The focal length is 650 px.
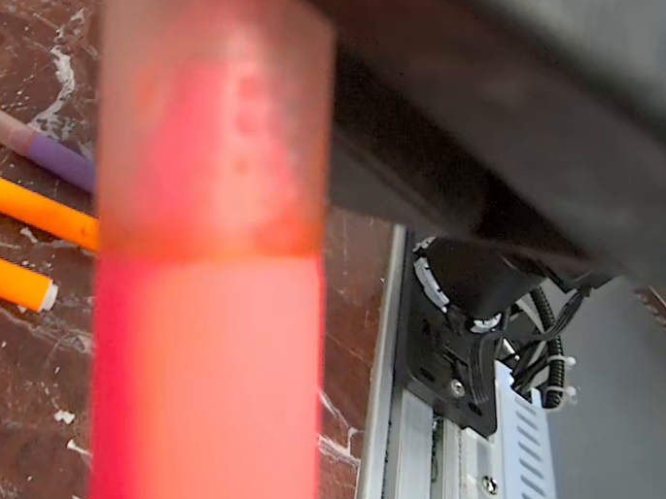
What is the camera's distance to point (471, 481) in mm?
419

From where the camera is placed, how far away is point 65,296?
313mm

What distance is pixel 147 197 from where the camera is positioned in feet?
0.15

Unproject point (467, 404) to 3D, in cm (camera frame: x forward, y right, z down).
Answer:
(44.4, 7.5, 8.5)

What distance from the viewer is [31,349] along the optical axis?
28.7 centimetres

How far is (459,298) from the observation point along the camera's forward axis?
0.47 m

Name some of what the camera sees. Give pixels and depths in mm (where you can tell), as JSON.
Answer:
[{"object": "translucent cap", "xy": [209, 96], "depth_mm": 45}, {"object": "red-pink pen", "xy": [199, 457]}, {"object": "purple pen", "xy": [58, 161], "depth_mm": 343}]

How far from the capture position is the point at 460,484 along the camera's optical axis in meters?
0.41

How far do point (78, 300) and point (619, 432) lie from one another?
0.41 meters

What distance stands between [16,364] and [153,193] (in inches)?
10.67

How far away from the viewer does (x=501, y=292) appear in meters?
0.47

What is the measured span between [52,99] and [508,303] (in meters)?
0.32

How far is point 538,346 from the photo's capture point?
1.723ft

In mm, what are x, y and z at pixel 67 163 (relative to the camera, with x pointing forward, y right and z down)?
(345, -149, -44)

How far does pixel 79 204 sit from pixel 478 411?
27.0cm
